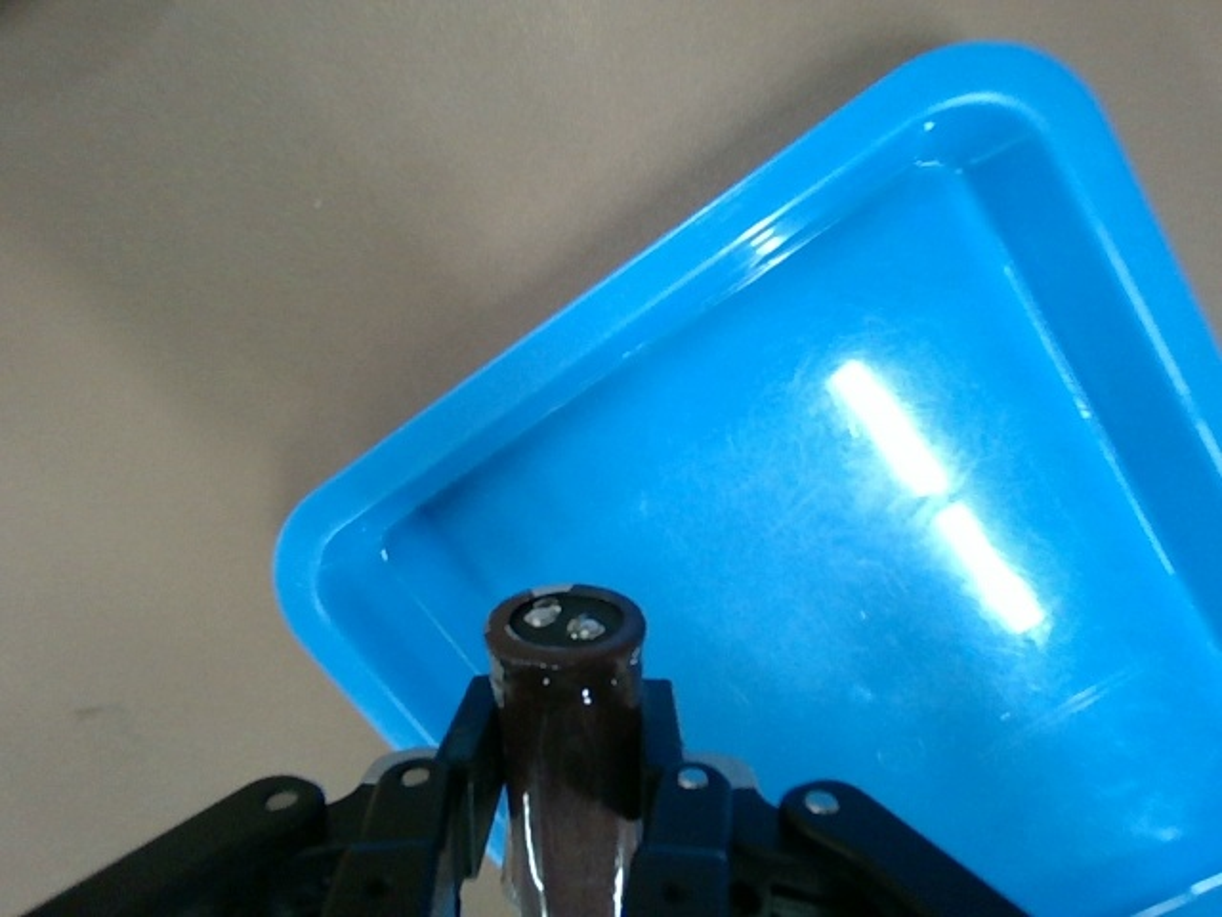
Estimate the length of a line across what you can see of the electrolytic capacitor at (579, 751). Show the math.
Real span ≈ 2.4 cm
Edge pixels: (505, 751), (640, 751)
Span in the image = 640 - 505 = 135 px
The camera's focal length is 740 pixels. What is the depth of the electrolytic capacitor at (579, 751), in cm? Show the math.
Depth = focal length × real span / span in the image = 740 × 2.4 / 135 = 13.2 cm
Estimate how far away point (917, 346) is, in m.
0.221
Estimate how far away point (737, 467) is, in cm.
23.4
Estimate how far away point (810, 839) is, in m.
0.103
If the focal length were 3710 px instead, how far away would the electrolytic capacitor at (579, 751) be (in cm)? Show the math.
Depth = focal length × real span / span in the image = 3710 × 2.4 / 135 = 66.0 cm
